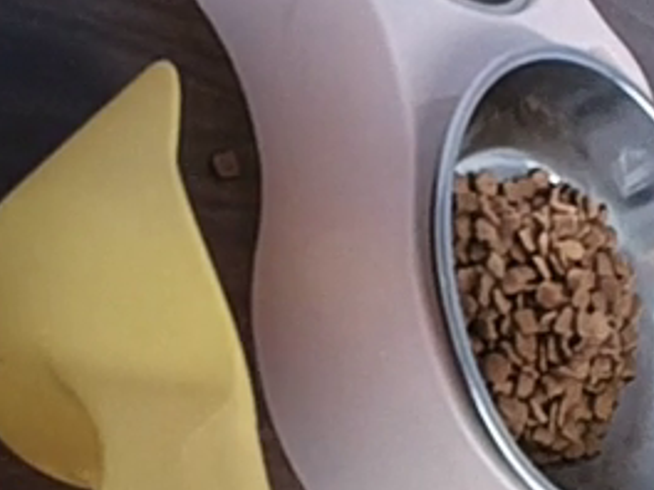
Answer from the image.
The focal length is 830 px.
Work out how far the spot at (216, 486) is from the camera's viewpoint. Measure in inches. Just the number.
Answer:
3.8
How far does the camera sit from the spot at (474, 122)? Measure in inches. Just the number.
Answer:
9.3
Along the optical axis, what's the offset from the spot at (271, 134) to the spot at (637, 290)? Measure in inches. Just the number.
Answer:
1.5
